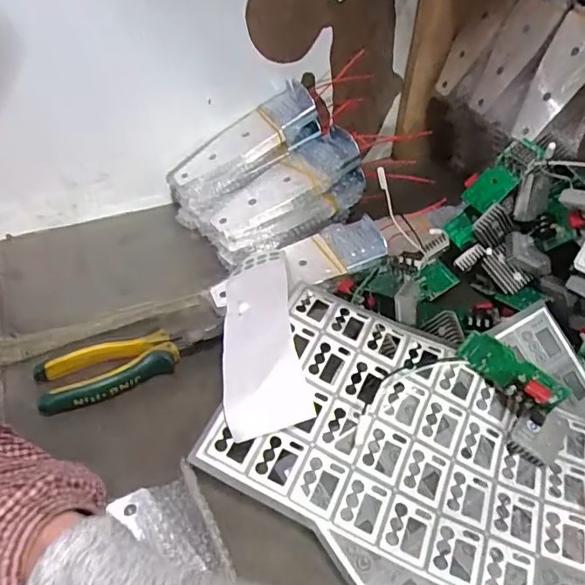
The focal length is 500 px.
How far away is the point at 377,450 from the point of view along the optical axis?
0.358m

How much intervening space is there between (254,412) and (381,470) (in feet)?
0.323

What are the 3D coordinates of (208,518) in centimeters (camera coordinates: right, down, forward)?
(-5.1, 13.8, 30.3)

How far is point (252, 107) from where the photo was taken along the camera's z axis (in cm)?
58.4

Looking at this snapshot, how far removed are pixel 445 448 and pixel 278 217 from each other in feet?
0.916

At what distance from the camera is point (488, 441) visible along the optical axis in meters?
0.376

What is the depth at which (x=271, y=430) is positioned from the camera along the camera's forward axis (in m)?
0.349

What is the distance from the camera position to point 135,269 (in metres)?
0.522

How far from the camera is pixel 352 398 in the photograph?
1.230 ft

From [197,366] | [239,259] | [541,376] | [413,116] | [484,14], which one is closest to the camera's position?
[541,376]

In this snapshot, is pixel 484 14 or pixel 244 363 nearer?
pixel 244 363

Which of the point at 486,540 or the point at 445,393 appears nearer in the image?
the point at 486,540

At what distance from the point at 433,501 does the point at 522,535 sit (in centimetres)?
6.0

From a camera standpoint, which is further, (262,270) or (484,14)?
(484,14)

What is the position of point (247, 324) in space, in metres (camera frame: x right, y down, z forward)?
(-0.037, 0.026, 0.409)

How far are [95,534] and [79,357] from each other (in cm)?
21.6

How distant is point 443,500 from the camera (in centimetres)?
34.5

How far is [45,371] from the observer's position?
0.402 meters

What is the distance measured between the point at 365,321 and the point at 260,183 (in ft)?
0.713

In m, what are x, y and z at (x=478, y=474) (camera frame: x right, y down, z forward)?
(0.134, 0.132, 0.359)

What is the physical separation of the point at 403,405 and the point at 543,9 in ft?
1.458

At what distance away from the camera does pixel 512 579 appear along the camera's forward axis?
1.016 ft

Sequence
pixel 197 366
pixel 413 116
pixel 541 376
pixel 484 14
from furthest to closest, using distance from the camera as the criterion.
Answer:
pixel 413 116 → pixel 484 14 → pixel 197 366 → pixel 541 376
